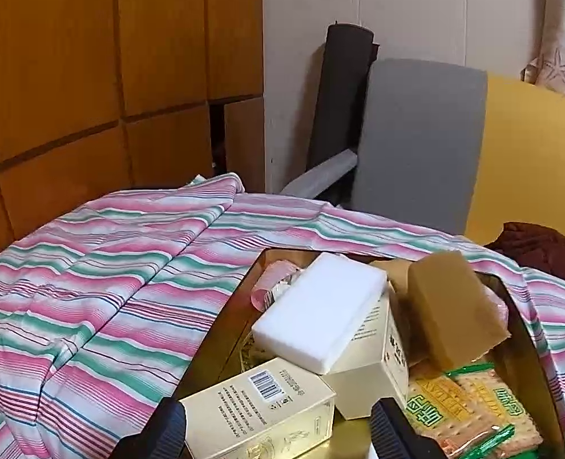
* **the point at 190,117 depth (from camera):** 1091 mm
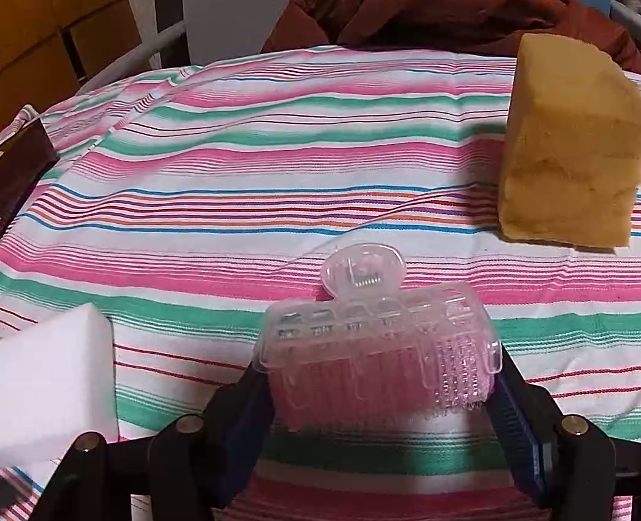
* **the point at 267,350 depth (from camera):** 101 mm
